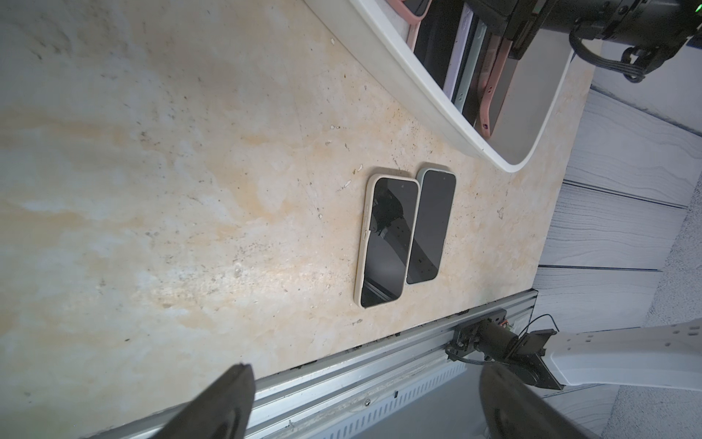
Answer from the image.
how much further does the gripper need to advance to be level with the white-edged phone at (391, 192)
20.1cm forward.
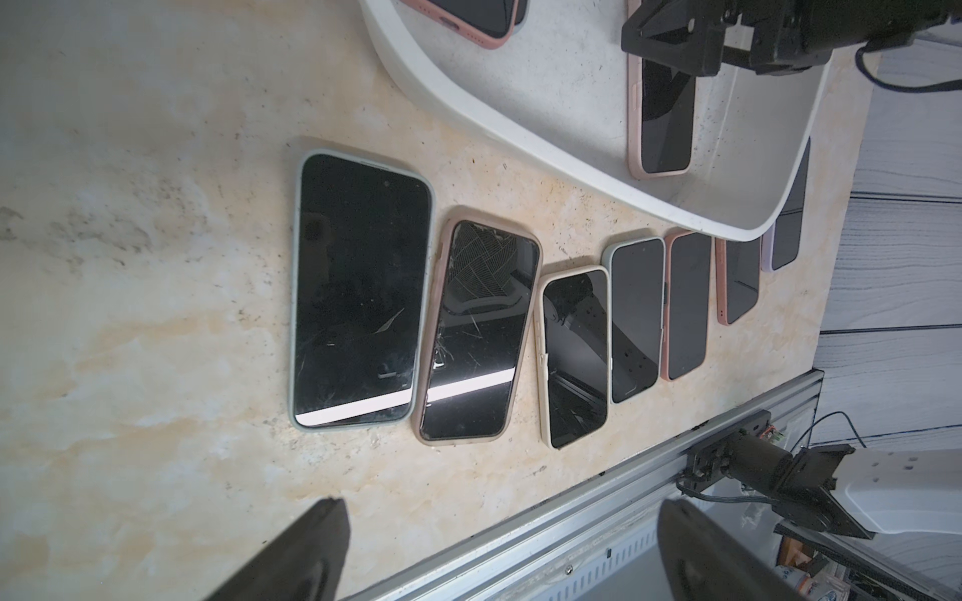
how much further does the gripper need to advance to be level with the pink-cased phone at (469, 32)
17.5cm forward.
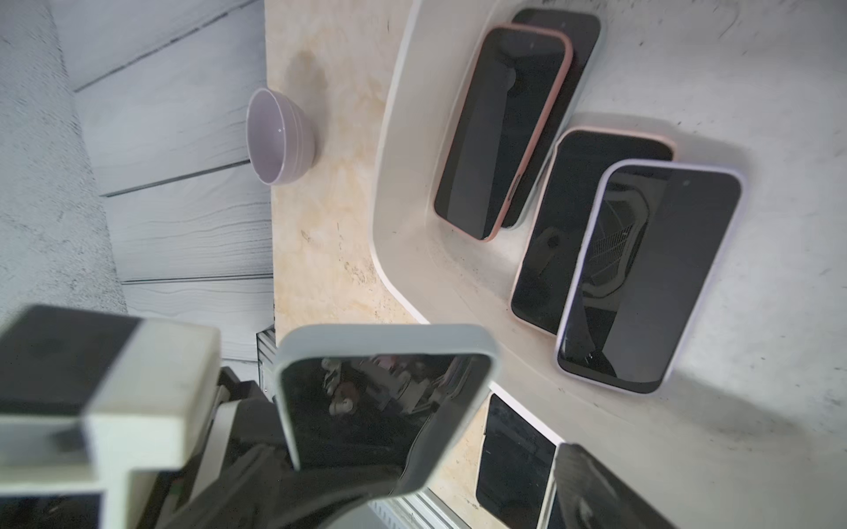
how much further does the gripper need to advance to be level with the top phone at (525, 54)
20.5cm forward.
